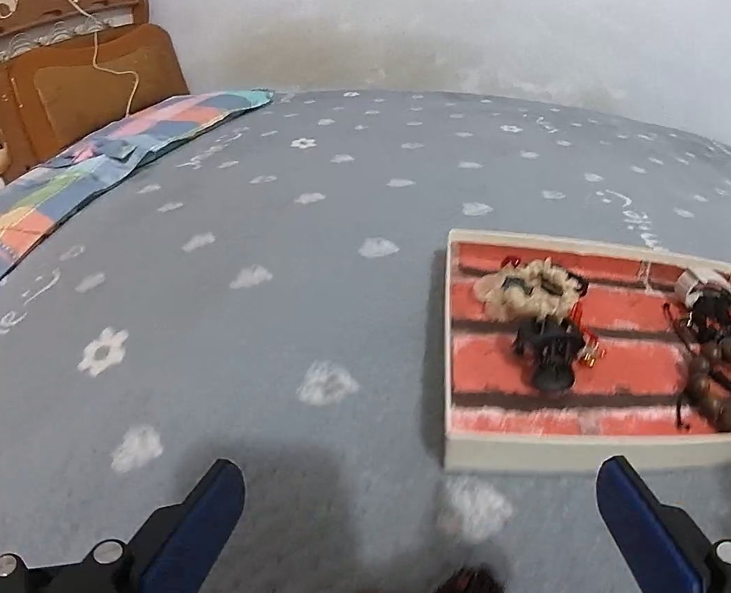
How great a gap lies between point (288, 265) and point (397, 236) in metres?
0.123

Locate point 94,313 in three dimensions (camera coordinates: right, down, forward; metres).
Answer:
(-0.274, 0.009, 0.371)

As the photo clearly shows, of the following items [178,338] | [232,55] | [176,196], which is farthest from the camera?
[232,55]

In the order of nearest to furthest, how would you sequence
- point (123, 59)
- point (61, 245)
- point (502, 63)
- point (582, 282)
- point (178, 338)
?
point (178, 338), point (582, 282), point (61, 245), point (123, 59), point (502, 63)

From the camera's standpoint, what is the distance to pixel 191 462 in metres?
0.230

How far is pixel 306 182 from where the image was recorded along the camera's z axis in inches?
24.00

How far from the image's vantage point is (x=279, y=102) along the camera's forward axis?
1238 millimetres

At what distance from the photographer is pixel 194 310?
362 mm

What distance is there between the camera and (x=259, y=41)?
130.6 centimetres

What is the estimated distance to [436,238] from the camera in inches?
17.77

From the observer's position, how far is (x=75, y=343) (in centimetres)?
33.2

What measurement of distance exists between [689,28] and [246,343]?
1.682 metres

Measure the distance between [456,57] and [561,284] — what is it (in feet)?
4.011

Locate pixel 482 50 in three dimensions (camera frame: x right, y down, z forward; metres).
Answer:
(0.358, -0.828, 1.223)

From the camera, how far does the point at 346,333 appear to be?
0.327 m

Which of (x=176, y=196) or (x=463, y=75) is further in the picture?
(x=463, y=75)

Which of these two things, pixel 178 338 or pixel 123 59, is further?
pixel 123 59

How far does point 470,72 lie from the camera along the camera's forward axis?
4.183 ft

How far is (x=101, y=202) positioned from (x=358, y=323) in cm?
58.3

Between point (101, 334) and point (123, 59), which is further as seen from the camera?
point (123, 59)

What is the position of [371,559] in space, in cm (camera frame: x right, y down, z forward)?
(0.0, 12.6, 18.0)

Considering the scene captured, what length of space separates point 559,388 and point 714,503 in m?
0.133

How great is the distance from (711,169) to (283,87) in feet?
4.494
